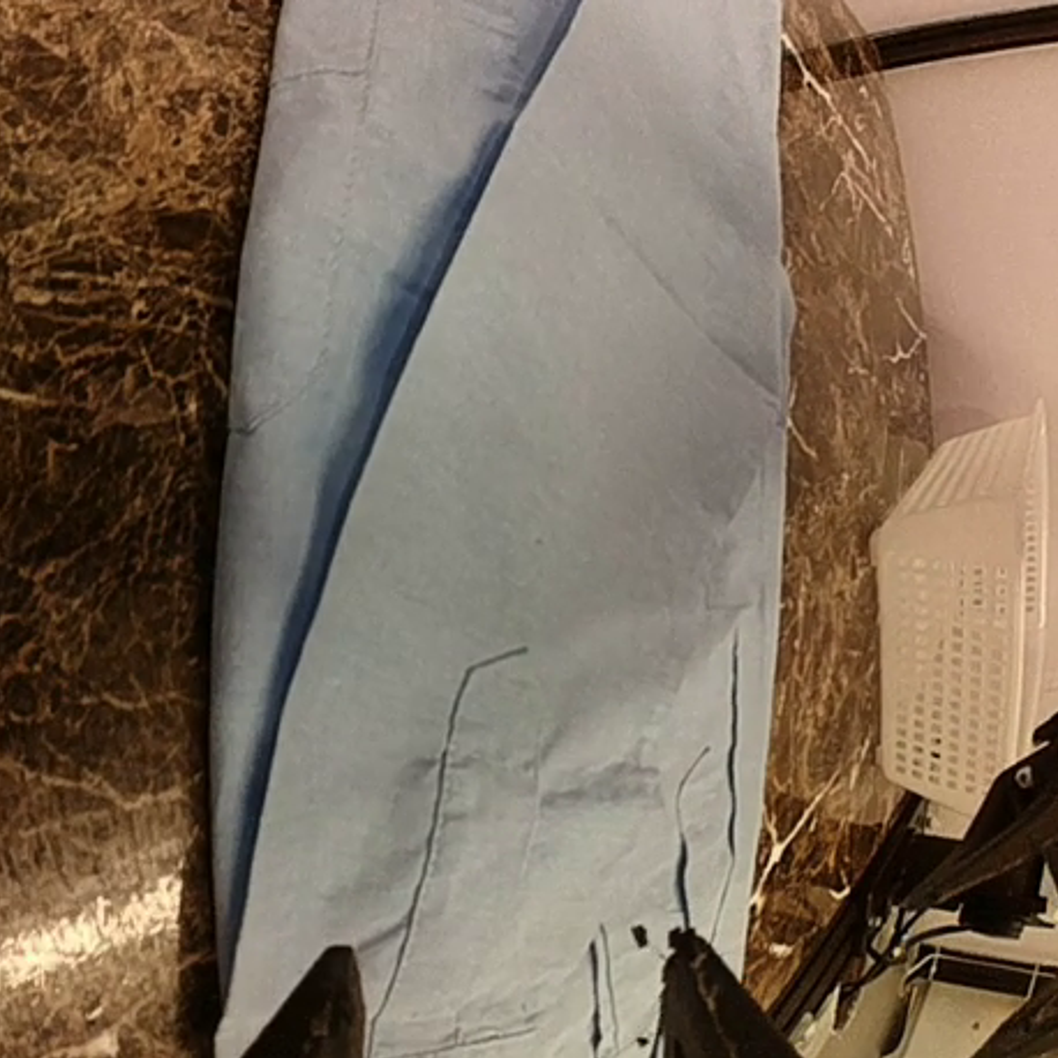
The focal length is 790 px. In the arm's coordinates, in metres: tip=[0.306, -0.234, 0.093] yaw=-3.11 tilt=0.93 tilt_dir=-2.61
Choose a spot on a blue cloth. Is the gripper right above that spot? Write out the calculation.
Blue cloth: pixel (513, 717)
Spot straight below the gripper: (219, 837)
Gap right in the image ~ 0.084 m
Gap up in the image ~ 0.010 m
Image right, in the arm's axes = (cos(yaw), sin(yaw)) = (cos(-3.11), sin(-3.11)) = (-1.000, -0.032)
Image up, in the arm's axes = (-sin(yaw), cos(yaw)) = (0.032, -1.000)
Move = gap right * image right + gap up * image up = 0.084 * (-1.000, -0.032) + 0.010 * (0.032, -1.000) = (-0.084, -0.013) m
New position = tip + move = (0.306, -0.234) + (-0.084, -0.013) = (0.222, -0.247) m
Length of the move = sqrt((-0.084)**2 + (-0.013)**2) = 0.085 m
Lined up (within 0.02 m)? 0.085 >= 0.02, so no
